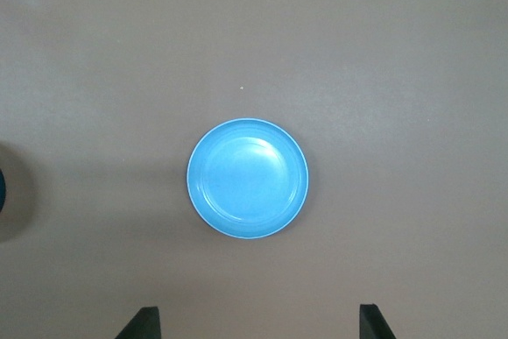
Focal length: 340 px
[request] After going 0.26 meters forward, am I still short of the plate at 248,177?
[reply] yes
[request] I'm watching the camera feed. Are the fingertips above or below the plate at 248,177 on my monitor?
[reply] below
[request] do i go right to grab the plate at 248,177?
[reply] no
